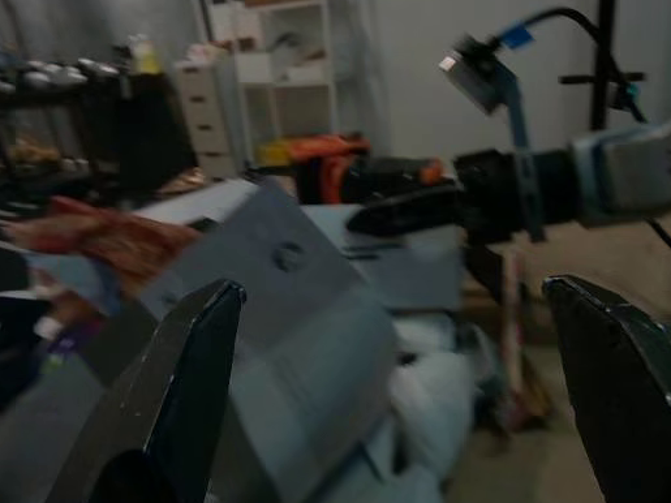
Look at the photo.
Prompt: Please determine how far apart the surface at [331, 289] and the surface at [11, 322] are. Report lengths in cm.
Response: Straight line: 20.9 cm.

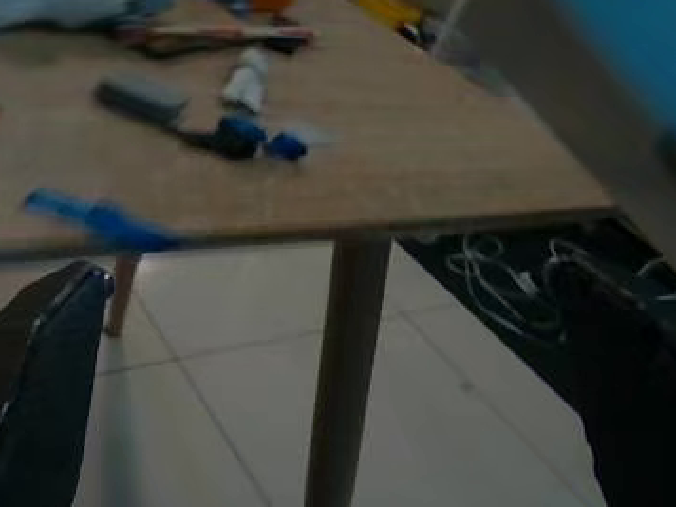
Prompt: Please determine how far apart the surface at [200, 12] and the surface at [187, 19] are. Report lengths in cm.
Response: Straight line: 3.7 cm.

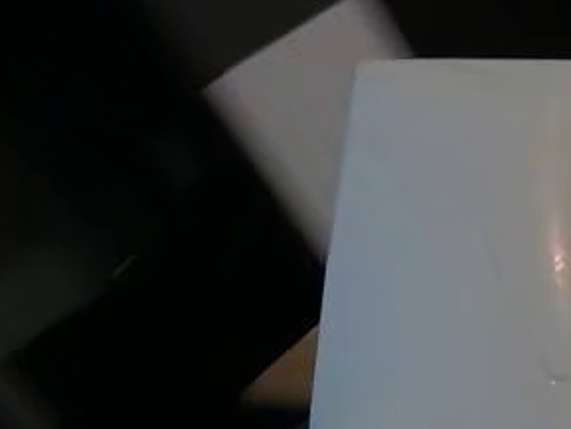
Prompt: Please determine how far apart the surface at [332, 329] and the surface at [540, 297] are. Report lengths in cm.
Response: Straight line: 2.1 cm.

